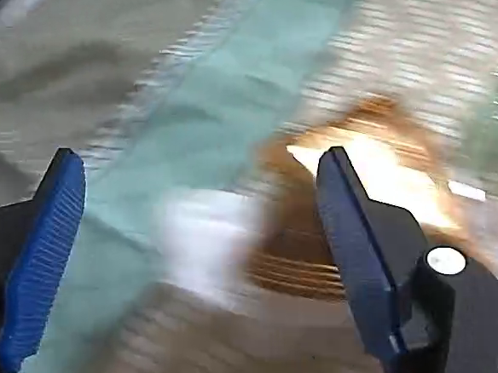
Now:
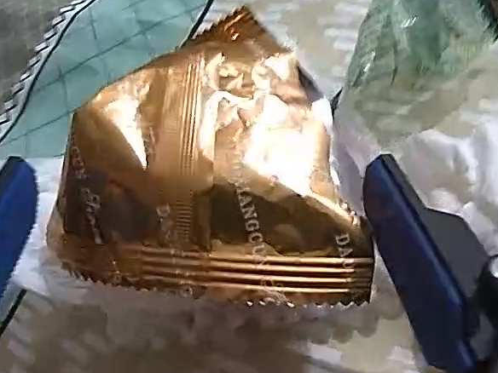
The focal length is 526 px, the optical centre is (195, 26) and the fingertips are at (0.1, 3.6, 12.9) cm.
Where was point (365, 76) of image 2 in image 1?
[462, 157]
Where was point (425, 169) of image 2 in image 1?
out of view
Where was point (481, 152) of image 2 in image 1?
out of view
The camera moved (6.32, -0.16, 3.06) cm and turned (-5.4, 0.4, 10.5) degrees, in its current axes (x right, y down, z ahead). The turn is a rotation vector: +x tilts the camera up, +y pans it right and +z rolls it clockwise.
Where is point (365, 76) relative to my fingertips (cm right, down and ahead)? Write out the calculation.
Match in image 1: (462, 157)
Lens distortion: too large to triangulate
Depth ≈ 17.1 cm
Right of the camera ≈ 5.7 cm
Down from the camera ≈ 1.7 cm
From the fingertips = (right, down, depth) - fingertips = (5.7, 1.7, 17.1) - (0.1, 3.6, 12.9) = (5.6, -1.9, 4.2) cm
Between the fingers? no
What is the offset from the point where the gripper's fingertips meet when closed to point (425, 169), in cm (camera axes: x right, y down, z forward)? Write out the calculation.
Match in image 1: out of view, so can't triangulate
Depth ≈ 14.1 cm
Right of the camera ≈ 6.8 cm
Down from the camera ≈ 4.2 cm
From the fingertips = (right, down, depth) - fingertips = (6.8, 4.2, 14.1) - (0.1, 3.6, 12.9) = (6.7, 0.6, 1.2) cm
Between the fingers? no
